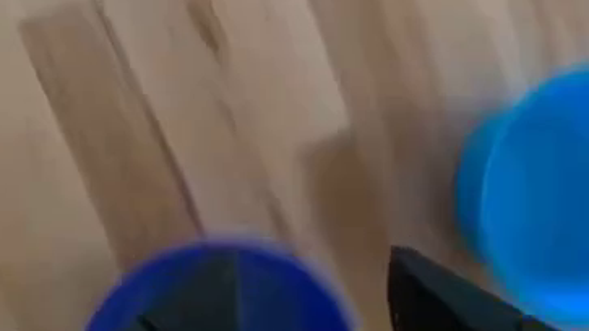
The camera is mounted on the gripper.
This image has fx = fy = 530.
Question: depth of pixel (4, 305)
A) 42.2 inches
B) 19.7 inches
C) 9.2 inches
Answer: C) 9.2 inches

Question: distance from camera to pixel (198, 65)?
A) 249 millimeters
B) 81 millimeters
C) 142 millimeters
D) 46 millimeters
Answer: A) 249 millimeters

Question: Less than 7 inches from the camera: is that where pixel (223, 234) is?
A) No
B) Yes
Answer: A) No

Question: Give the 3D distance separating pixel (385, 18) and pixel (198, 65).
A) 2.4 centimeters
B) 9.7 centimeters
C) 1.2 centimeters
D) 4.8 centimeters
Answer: B) 9.7 centimeters

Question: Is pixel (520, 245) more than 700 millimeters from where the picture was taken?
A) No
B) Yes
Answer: A) No

